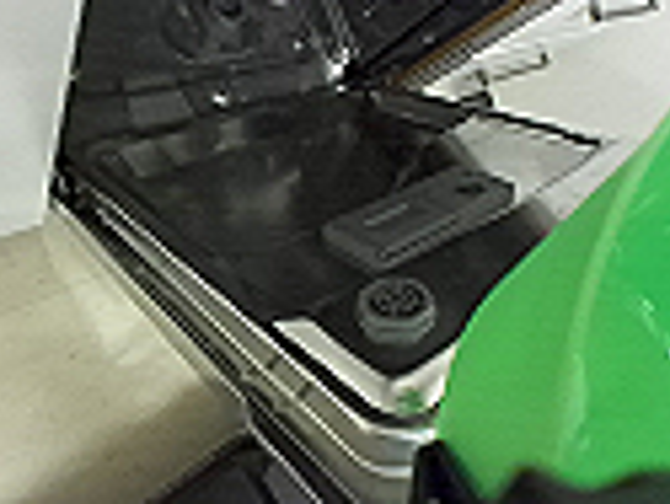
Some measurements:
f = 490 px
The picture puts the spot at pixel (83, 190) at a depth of 605 millimetres.
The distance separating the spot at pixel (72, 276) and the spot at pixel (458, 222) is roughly 698 millimetres.
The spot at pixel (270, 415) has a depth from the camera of 328 millimetres.
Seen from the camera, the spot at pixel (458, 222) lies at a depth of 419 millimetres.
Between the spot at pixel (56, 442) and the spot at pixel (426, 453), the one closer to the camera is the spot at pixel (426, 453).
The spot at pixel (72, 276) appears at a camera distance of 849 millimetres.
